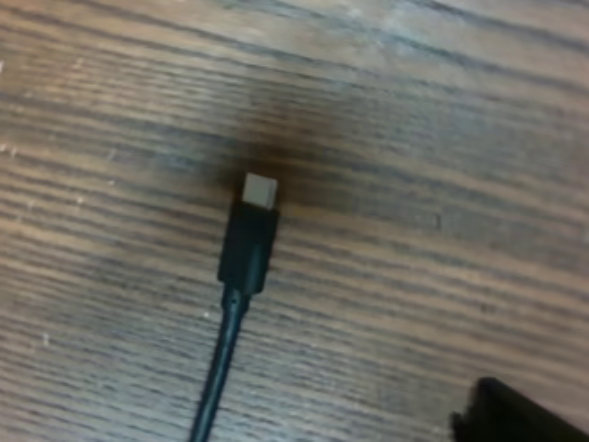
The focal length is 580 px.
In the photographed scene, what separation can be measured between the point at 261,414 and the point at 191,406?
1.8cm

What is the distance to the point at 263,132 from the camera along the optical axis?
13.8cm

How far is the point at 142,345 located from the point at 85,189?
1.66 inches

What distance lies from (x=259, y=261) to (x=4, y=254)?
0.067 m

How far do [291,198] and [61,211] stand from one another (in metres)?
0.058

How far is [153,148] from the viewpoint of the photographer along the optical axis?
0.139 m

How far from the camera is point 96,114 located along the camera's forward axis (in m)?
0.137

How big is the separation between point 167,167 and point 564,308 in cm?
10.0

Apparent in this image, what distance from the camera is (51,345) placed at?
147 mm

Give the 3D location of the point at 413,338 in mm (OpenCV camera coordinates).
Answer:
(28, 28, 146)

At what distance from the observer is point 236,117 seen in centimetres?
13.8

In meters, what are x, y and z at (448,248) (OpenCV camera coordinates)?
(0.036, 0.006, 0.143)

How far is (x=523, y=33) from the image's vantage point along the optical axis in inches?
5.31

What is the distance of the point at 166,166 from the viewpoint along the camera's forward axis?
0.457 ft

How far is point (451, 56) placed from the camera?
0.136m

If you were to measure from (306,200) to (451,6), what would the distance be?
0.181 ft

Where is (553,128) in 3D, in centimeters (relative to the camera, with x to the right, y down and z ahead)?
(5.9, -2.1, 13.8)

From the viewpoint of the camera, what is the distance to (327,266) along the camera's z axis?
14.4 centimetres
